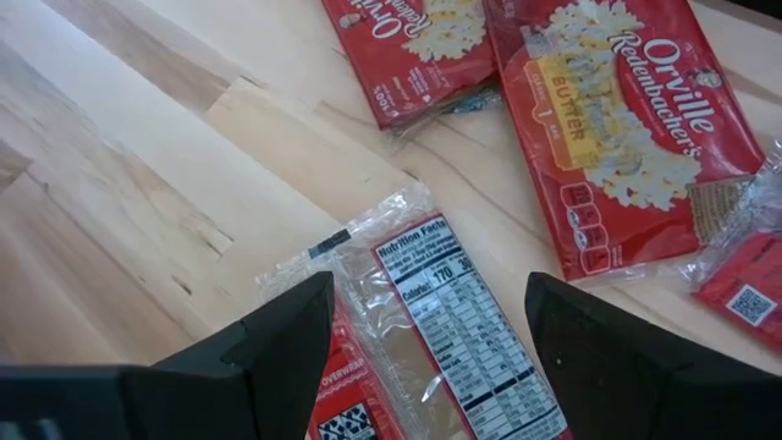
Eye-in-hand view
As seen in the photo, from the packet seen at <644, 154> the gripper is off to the left.
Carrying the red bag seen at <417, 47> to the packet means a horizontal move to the right in the frame.
